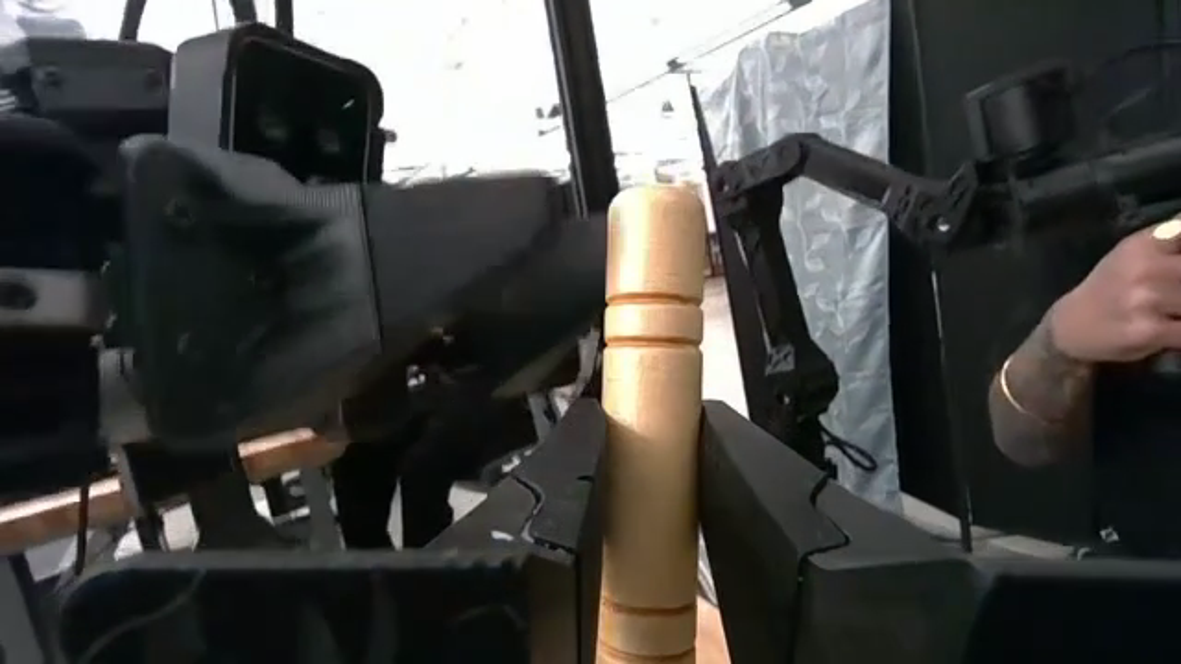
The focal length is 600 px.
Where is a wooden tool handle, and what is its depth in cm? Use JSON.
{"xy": [657, 213], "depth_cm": 9.5}
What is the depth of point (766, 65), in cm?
204.9
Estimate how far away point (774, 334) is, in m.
0.718
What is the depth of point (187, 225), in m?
0.105
